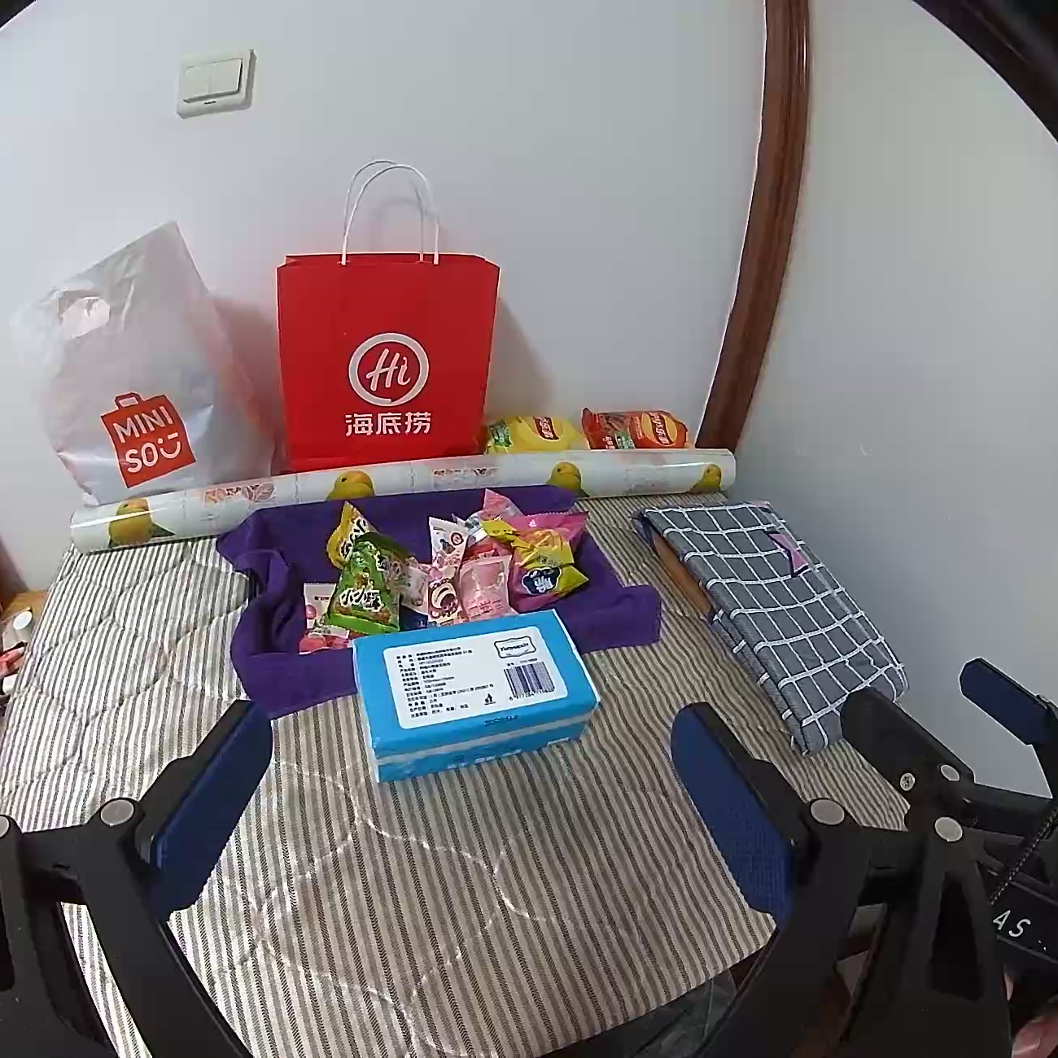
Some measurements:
How far does the camera sit from the blue tissue box, in cm?
31.5 cm.

What's the distance between the blue tissue box located at x=471, y=701 and the purple towel located at x=286, y=675, in cm?
13.9 cm.

What's the blue tissue box's width, in cm?
10.0 cm.

